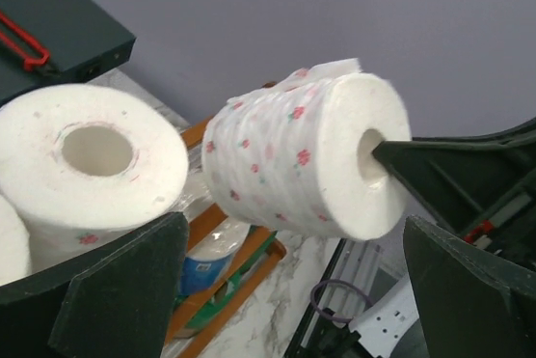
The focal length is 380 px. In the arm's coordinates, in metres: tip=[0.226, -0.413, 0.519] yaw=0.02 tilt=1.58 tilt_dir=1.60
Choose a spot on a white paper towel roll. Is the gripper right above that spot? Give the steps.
White paper towel roll: pixel (13, 262)
Going straight down, the gripper lands at: (216, 307)
Offset right in the image ≈ -0.101 m
Offset up in the image ≈ 0.002 m
Image right, in the arm's axes = (cos(yaw), sin(yaw)) = (cos(0.02), sin(0.02)) = (1.000, 0.020)
Image up, in the arm's axes = (-sin(yaw), cos(yaw)) = (-0.020, 1.000)
Move = offset right × image right + offset up × image up = -0.101 × (1.000, 0.020) + 0.002 × (-0.020, 1.000) = (-0.101, 0.000) m
Goal = tip + move = (0.226, -0.413) + (-0.101, 0.000) = (0.125, -0.413) m
Length of the move = √((-0.101)² + 0.000²) = 0.101 m
Lined up (within 0.02 m)? 0.101 ≥ 0.02, so no
